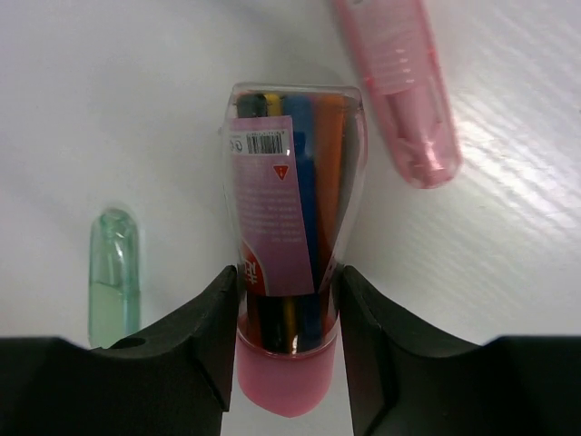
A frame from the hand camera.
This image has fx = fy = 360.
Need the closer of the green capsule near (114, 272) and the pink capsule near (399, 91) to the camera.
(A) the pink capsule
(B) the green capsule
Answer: A
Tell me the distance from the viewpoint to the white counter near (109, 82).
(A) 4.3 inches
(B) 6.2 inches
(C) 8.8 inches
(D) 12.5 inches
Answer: B
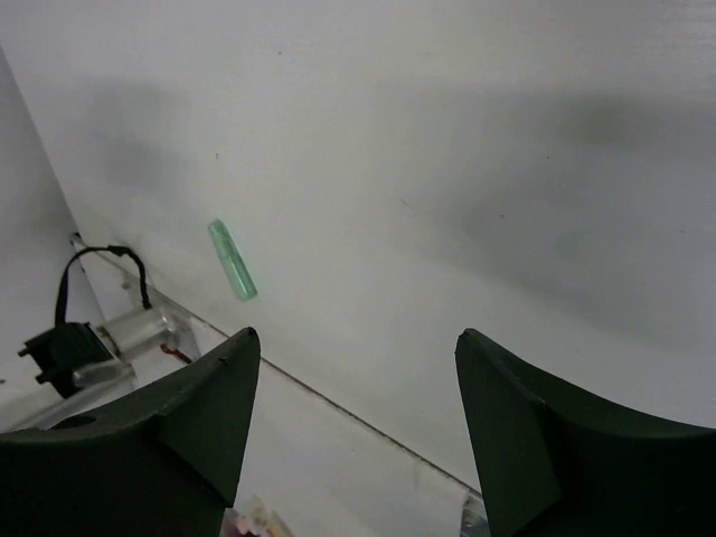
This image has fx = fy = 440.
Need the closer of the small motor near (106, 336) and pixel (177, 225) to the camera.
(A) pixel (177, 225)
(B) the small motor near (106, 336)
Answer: A
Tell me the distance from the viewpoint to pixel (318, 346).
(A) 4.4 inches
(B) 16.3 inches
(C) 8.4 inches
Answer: B
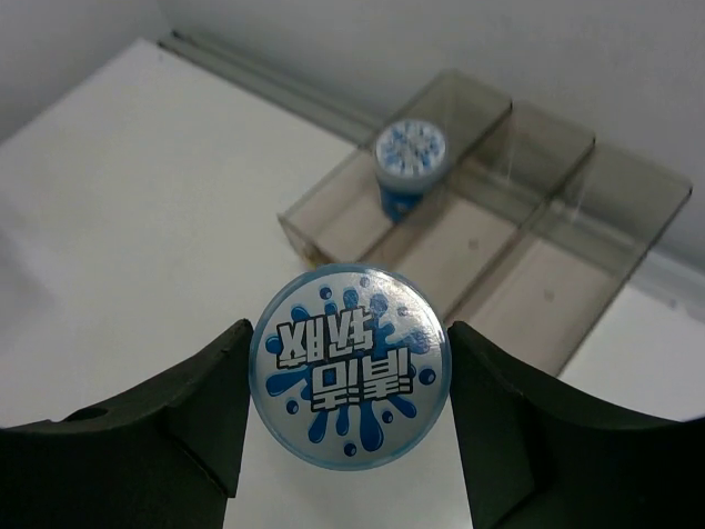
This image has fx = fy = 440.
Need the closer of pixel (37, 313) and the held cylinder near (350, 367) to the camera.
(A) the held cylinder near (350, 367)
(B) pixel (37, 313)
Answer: A
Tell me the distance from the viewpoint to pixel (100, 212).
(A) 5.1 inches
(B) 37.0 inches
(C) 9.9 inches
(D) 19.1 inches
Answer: D
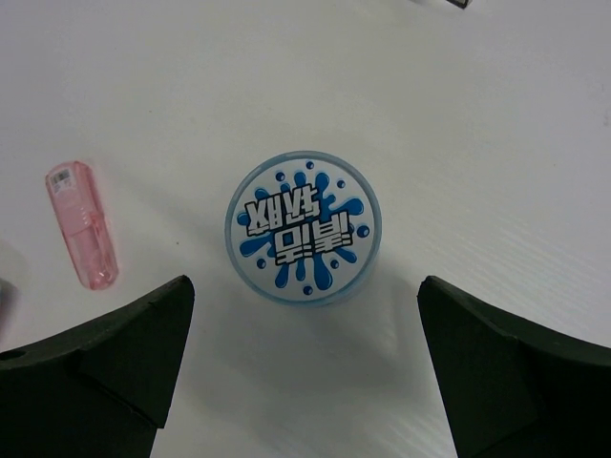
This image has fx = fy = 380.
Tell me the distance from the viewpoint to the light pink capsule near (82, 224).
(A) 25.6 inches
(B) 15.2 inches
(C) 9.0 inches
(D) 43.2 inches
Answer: C
